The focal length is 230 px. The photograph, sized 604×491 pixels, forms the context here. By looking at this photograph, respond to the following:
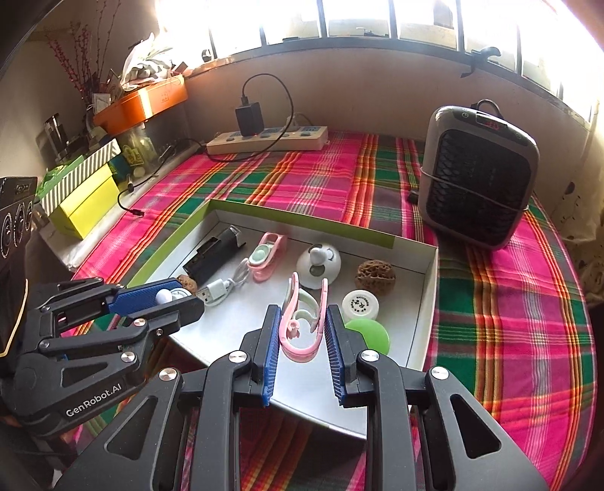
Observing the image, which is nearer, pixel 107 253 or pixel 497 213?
pixel 497 213

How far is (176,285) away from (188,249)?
0.10 m

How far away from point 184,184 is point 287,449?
415 mm

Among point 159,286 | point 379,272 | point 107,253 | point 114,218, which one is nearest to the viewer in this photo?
point 159,286

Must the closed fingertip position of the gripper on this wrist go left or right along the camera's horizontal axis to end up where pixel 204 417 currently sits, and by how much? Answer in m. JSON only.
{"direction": "left", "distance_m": 0.028}

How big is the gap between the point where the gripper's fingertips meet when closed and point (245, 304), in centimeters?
7.8

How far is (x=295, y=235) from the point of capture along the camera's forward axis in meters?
0.23

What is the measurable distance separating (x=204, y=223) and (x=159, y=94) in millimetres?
403

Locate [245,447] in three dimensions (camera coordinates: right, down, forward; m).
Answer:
(-0.037, 0.130, 0.112)

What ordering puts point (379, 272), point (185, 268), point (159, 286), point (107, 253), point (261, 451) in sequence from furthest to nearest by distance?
1. point (107, 253)
2. point (185, 268)
3. point (379, 272)
4. point (159, 286)
5. point (261, 451)

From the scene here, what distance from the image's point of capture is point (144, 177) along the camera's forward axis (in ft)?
1.49

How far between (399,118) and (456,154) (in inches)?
12.05

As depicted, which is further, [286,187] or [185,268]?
[286,187]

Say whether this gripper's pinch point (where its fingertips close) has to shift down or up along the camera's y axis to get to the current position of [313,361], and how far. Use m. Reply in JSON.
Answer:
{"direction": "down", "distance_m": 0.040}

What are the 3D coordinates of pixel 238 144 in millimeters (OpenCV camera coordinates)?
(-123, -218, 417)

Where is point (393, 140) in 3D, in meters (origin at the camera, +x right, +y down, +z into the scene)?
(0.188, -0.229, 0.404)

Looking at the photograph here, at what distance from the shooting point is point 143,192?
1.318ft

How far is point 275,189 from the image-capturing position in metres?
0.31

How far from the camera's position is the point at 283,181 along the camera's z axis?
319mm

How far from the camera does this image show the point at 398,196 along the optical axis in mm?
270

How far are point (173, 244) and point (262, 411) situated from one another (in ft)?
0.59

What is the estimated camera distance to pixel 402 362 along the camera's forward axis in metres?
0.14

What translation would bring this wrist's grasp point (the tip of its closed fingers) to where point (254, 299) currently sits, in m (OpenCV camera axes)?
(-0.040, 0.003, 0.064)

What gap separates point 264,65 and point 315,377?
56.0cm

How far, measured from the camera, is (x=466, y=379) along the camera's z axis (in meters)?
0.12

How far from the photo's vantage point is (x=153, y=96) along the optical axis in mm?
349

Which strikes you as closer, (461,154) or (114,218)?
(461,154)
